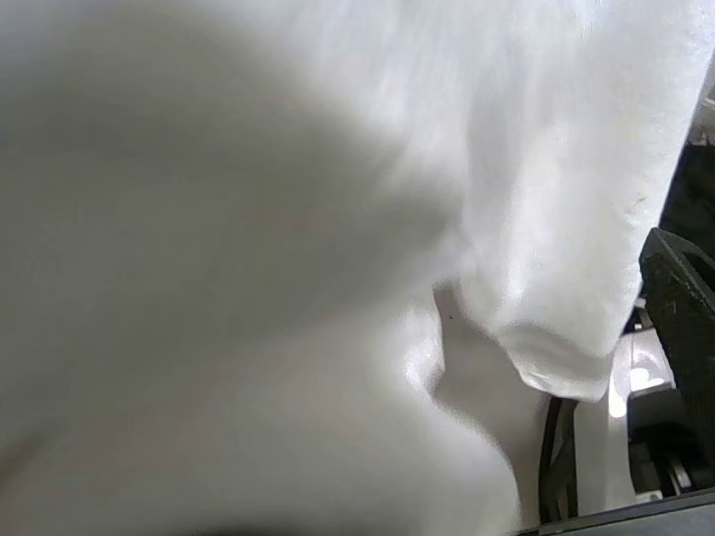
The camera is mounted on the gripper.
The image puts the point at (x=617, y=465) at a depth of 824 millimeters.
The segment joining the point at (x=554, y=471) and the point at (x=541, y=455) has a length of 96 millimeters.
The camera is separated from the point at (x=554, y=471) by 905 millimeters.
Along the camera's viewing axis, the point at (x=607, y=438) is 839 millimeters out.
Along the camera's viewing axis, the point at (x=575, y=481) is 854 millimeters out.
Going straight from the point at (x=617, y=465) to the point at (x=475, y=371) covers 366 millimeters.
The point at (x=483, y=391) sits 1127 millimeters from the camera.
